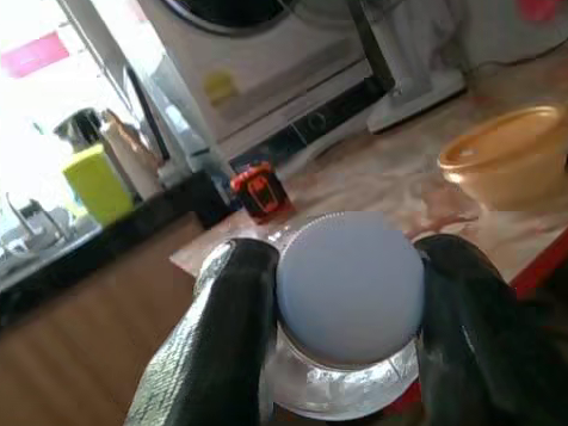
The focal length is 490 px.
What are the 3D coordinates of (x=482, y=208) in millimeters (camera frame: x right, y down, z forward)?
(213, -5, 510)

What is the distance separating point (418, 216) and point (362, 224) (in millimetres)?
510

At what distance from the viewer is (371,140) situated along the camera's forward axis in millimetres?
1150

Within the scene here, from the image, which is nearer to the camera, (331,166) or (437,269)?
(437,269)

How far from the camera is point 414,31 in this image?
3.947 feet

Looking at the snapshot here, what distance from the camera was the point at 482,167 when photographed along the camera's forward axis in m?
0.43

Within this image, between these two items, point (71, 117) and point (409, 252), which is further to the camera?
point (71, 117)

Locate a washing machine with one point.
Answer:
(248, 16)

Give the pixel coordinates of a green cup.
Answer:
[100, 183]

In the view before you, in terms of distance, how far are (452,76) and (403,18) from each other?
187 millimetres

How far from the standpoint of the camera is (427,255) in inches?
3.54

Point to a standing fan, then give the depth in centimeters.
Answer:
(384, 28), 115.1 centimeters

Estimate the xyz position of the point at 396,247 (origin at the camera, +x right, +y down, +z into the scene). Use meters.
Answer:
(0.021, 0.006, 0.090)

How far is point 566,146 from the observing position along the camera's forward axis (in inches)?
16.34

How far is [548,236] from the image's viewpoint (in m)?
0.40

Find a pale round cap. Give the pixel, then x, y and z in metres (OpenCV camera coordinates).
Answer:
(347, 286), at (0.012, 0.014, 0.088)

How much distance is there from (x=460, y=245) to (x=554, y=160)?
0.38 meters

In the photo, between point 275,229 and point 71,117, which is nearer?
point 275,229

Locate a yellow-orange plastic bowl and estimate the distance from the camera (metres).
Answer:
(505, 153), 0.407 metres

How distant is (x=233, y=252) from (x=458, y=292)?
42 mm

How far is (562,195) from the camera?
1.491 ft

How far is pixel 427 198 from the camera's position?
0.62 meters
